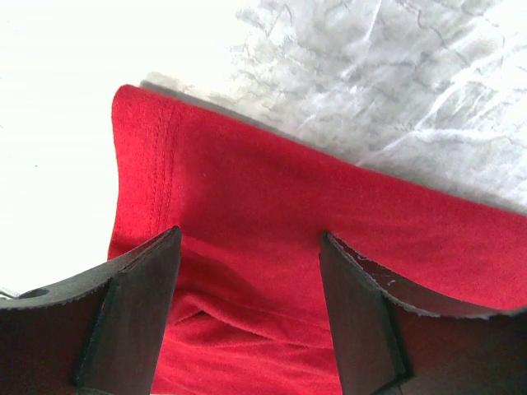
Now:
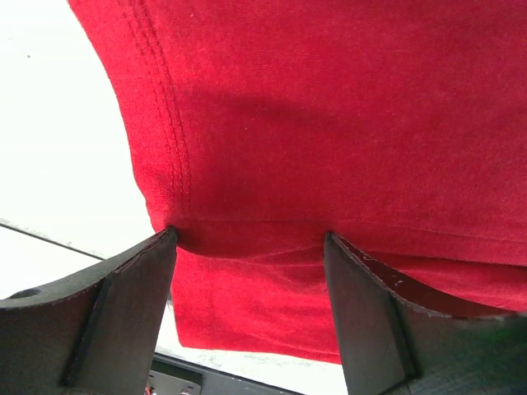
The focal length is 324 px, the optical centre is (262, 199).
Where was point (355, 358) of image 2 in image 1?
on the gripper
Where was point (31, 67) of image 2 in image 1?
[36, 172]
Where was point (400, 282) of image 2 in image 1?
on the gripper
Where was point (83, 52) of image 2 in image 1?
[85, 173]
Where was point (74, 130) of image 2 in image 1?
[58, 216]
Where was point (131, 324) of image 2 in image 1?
on the gripper
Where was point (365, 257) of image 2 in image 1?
on the gripper
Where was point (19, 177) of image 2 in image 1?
out of view
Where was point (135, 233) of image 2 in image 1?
hidden
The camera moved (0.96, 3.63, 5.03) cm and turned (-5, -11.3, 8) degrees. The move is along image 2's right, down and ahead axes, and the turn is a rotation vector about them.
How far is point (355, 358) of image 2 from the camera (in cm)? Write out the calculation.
In image 1: it moves with the camera, so can't triangulate
Estimated depth ≈ 9.9 cm
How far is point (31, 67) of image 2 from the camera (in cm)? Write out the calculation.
In image 1: (36, 172)
Lens distortion: small
Without the rotation = (36, 172) rotated by (5, 11.3, -8) degrees = (116, 172)
Parallax in y = 172 - 67 = 105 px
Pixels from centre = 172 - 199 = -27 px
Depth = (focal length * move down - pixels from centre * move ahead) / parallax = (324 * 3.63 - (-27) * 5.03) / 105 = (1176.12 - (-135.81)) / 105 = 1311.93 / 105 = 12.5 cm
